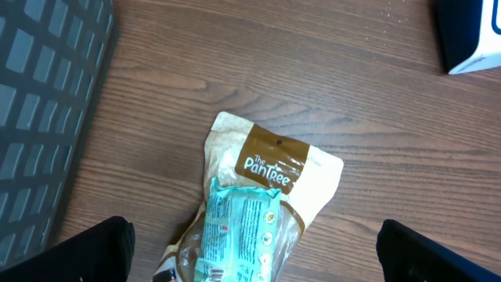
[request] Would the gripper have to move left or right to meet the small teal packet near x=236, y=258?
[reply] Left.
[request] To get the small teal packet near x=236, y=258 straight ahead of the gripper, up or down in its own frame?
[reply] Down.
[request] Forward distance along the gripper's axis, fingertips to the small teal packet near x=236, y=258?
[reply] 10.3 cm.
